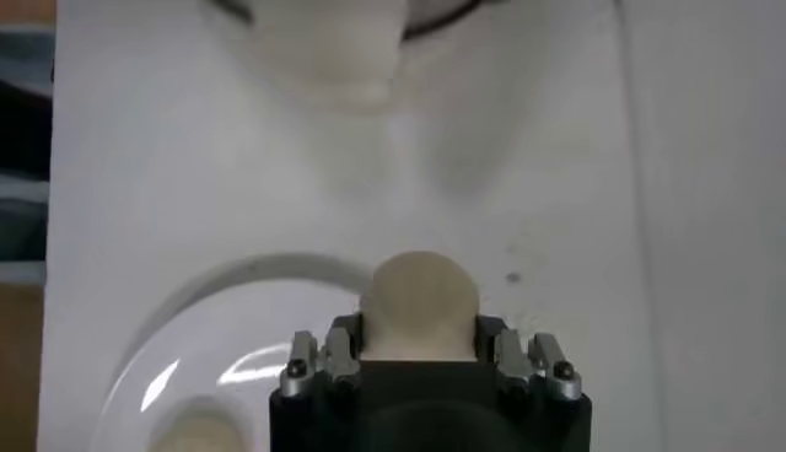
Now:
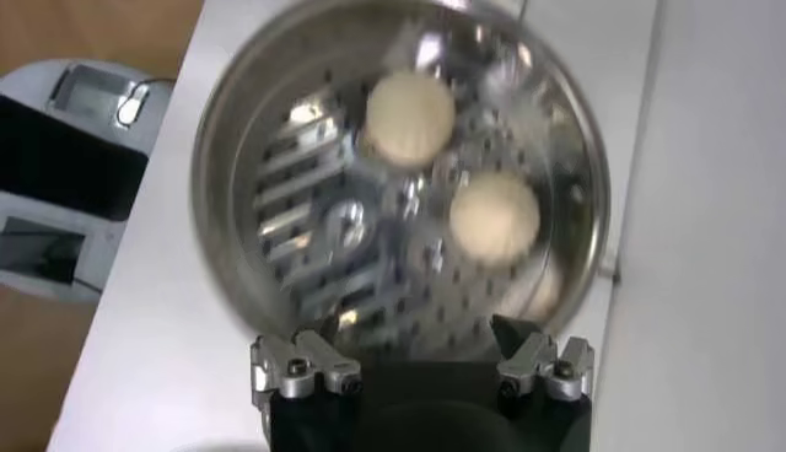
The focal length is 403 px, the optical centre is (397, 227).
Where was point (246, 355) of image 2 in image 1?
[225, 199]
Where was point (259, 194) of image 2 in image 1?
out of view
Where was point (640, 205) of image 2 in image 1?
out of view
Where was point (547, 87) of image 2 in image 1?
out of view
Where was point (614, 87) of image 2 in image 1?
out of view
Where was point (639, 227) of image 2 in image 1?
out of view
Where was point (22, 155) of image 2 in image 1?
out of view
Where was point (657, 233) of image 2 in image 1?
out of view
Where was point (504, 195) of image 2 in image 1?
out of view
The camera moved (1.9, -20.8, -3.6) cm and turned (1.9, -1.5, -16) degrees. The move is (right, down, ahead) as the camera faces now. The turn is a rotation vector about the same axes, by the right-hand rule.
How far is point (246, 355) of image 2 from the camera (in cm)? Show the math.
Match in image 1: (225, 199)
Lens distortion: small
Corrected for the turn = (225, 199) rotated by (-1.9, 1.5, 16) degrees = (250, 168)
Shift in y = 168 − 355 = -187 px
Pixels from centre = 168 − 227 = -59 px
Depth = (focal length × move down − pixels from centre × move ahead) ÷ shift = (403 × (-20.8) − (-59) × (-3.6)) ÷ (-187) = (-8382.4 − 212.4) ÷ (-187) = -8594.8 ÷ (-187) = 46.0 cm
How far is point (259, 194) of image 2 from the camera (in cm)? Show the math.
Match in image 1: out of view, so can't triangulate
Estimated depth ≈ 33.7 cm
